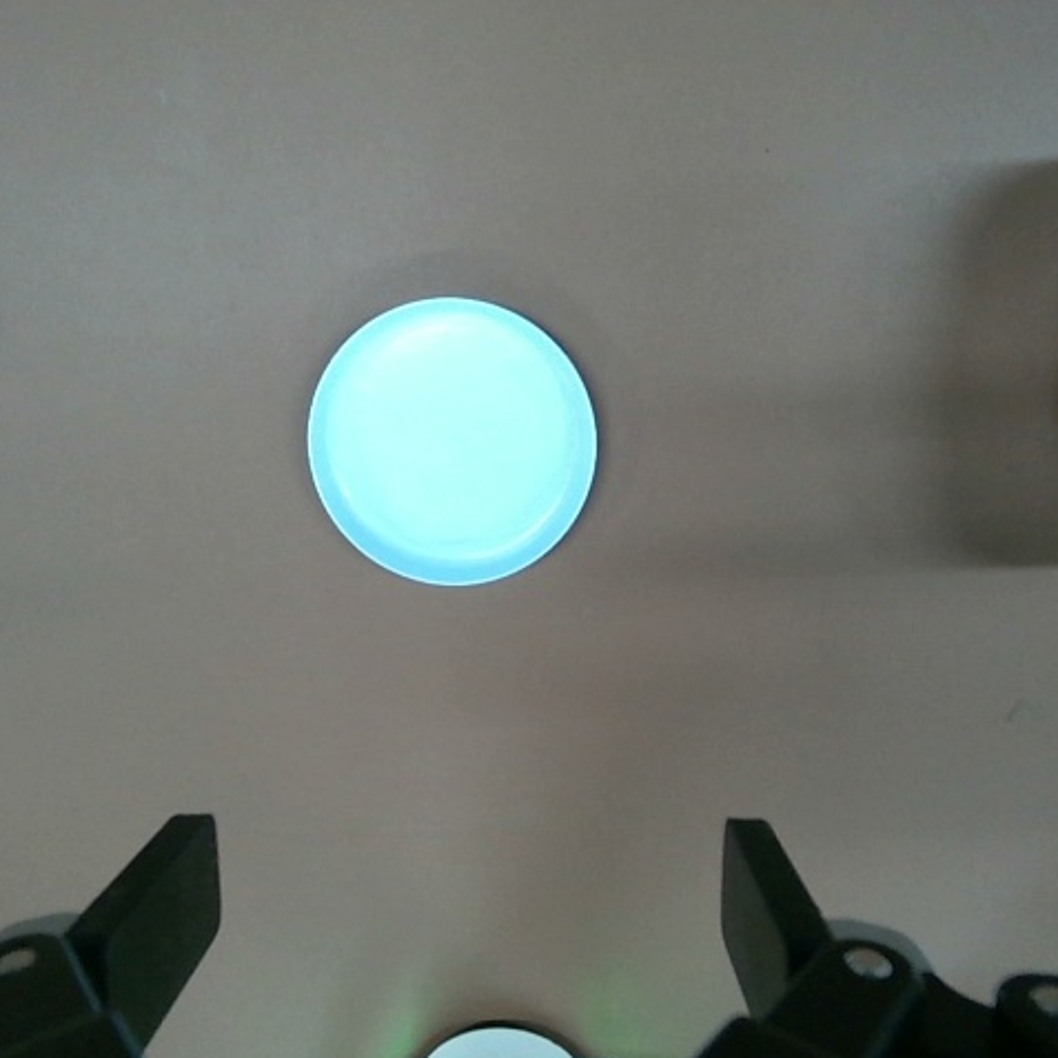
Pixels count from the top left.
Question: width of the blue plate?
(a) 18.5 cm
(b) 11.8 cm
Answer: a

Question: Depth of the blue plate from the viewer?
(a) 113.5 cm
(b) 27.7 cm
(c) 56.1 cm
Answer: c

